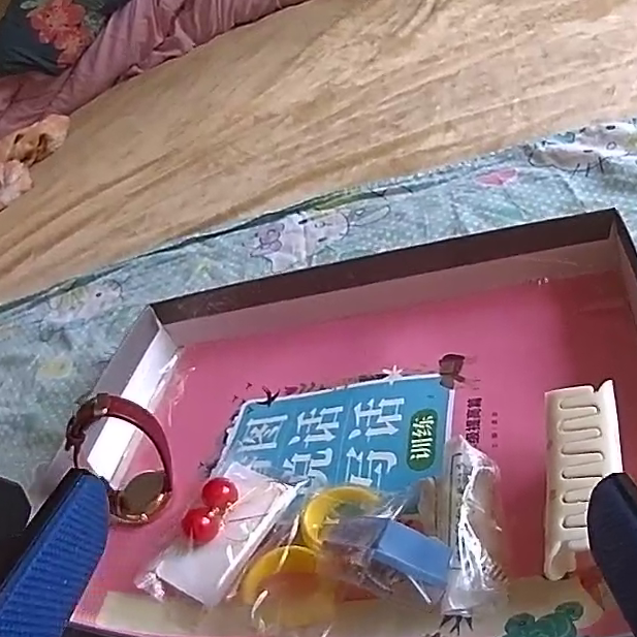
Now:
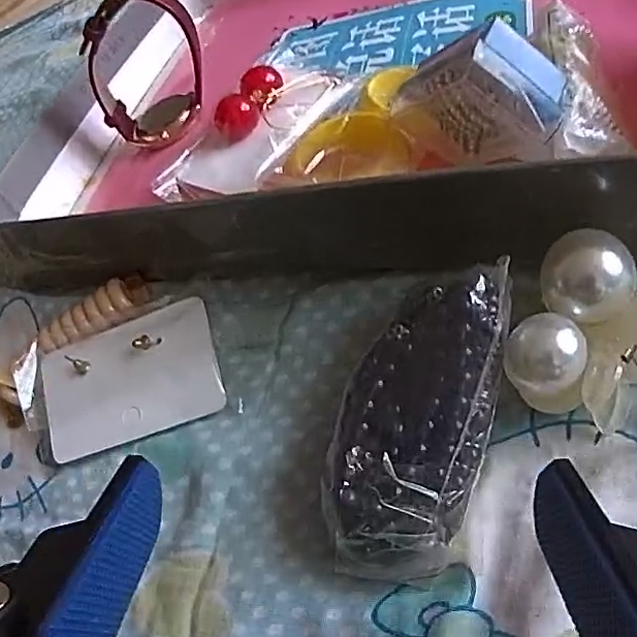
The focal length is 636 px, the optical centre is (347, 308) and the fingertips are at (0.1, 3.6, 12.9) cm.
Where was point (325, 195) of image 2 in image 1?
out of view
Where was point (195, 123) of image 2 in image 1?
[168, 507]
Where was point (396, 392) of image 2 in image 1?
out of view
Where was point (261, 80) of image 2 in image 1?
[219, 493]
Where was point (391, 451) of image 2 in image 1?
out of view
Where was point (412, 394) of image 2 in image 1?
out of view
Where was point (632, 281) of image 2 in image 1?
out of view
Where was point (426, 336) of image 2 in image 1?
out of view
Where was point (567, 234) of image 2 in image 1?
out of view
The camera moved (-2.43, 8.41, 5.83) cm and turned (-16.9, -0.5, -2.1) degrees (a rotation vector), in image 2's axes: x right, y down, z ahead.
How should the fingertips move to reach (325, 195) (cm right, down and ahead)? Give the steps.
In image 1: out of view, so can't triangulate
Depth ≈ 15.5 cm
Right of the camera = (x − centre x) × depth ÷ focal length = (325 − 347) × 15.5 ÷ 636 = -0.5 cm
Down from the camera = (y − centre y) × depth ÷ focal length = (195 − 308) × 15.5 ÷ 636 = -2.8 cm
From the fingertips = (right, down, depth) − fingertips = (-0.5, -2.8, 15.5) − (0.1, 3.6, 12.9) = (-0.6, -6.4, 2.6) cm
Would the fingertips close on that exact spot? no
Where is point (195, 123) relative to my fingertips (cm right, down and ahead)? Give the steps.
In image 1: (168, 507)
Lens distortion: too large to triangulate
Depth ≈ 26.2 cm
Right of the camera ≈ -6.6 cm
Down from the camera ≈ -8.0 cm
From the fingertips = (right, down, depth) − fingertips = (-6.6, -8.0, 26.2) − (0.1, 3.6, 12.9) = (-6.7, -11.6, 13.3) cm
Would the fingertips close on that exact spot? no
